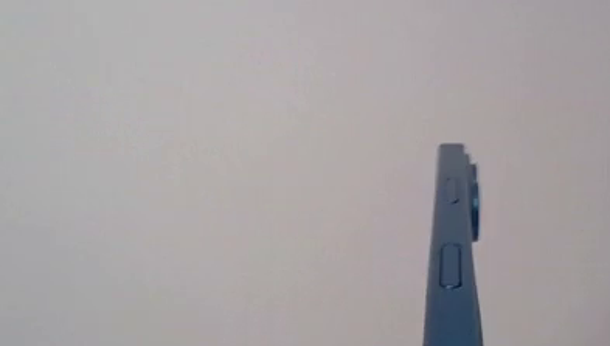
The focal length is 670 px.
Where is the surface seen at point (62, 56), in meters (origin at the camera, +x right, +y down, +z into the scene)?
(-0.135, -0.065, 0.427)

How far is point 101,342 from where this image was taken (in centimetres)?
44.7

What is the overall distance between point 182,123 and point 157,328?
0.130 meters

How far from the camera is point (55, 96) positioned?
43.0 cm

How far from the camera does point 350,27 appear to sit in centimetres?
42.5

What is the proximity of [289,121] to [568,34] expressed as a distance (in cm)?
18.6

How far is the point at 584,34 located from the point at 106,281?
0.340 meters

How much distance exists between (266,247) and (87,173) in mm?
114

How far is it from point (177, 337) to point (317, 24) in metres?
0.216

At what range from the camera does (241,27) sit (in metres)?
0.428

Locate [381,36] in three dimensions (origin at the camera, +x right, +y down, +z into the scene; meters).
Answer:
(0.049, -0.084, 0.424)

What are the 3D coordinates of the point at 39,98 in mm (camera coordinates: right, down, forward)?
(-149, -41, 429)

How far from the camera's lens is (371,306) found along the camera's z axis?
0.435 meters

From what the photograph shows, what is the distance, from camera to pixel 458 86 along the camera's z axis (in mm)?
421

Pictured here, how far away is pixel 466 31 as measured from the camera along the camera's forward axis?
42.0 centimetres

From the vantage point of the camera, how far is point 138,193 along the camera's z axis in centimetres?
43.9

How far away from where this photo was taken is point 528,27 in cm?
41.8
